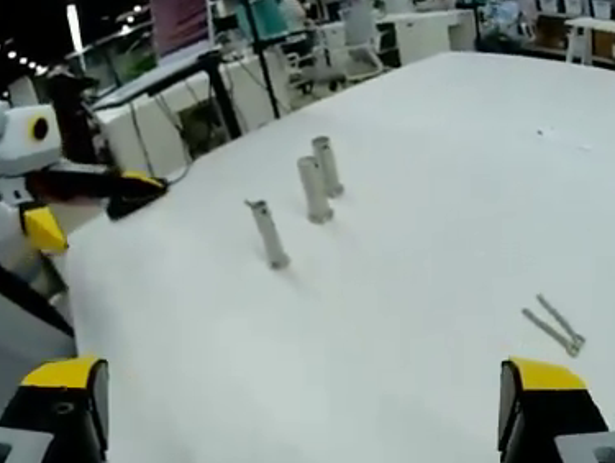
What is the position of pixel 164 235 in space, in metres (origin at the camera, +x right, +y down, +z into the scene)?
(-0.175, 0.006, 0.402)

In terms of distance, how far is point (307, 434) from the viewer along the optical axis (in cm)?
17.6

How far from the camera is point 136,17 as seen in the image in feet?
13.788

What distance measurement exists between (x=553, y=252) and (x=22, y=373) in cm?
45.2

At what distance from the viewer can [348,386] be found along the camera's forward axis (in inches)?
7.74

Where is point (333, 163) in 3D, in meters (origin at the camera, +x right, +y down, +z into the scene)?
(0.029, -0.073, 0.369)

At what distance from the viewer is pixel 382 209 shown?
341mm

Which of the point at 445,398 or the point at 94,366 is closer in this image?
the point at 94,366

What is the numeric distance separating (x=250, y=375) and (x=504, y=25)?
4494 mm

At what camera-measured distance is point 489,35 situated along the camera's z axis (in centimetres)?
317.9

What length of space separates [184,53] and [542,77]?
840 millimetres

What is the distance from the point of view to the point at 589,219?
0.244 m

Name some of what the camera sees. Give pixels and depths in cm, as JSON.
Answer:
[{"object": "loose cotter pins", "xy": [574, 342], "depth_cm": 16.6}]

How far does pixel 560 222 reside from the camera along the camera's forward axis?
25.4 centimetres

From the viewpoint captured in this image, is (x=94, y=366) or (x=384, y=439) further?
(x=384, y=439)

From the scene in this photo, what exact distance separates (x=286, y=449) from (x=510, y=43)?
4.476 meters

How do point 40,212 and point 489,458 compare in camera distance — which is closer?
point 489,458

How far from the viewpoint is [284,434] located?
0.178 meters
